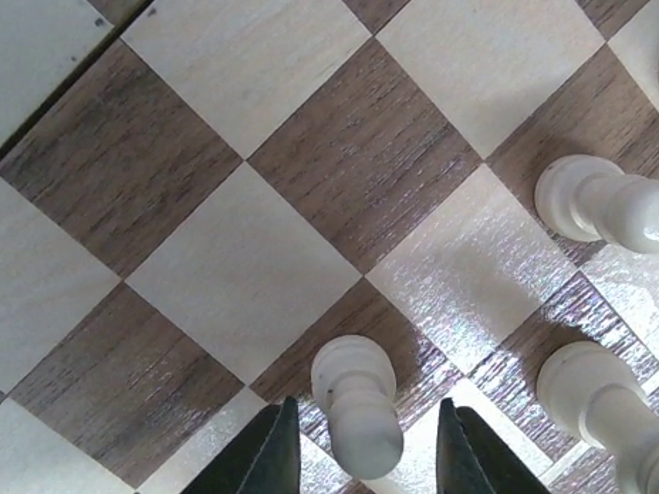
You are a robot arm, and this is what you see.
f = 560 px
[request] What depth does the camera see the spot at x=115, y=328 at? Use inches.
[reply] 4.1 inches
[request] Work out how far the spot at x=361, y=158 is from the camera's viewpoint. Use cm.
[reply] 9.8 centimetres
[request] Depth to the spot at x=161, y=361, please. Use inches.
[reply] 4.1 inches
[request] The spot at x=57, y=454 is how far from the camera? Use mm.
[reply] 108 millimetres
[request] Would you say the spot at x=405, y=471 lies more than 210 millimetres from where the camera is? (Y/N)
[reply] N
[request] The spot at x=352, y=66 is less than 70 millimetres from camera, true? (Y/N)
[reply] N
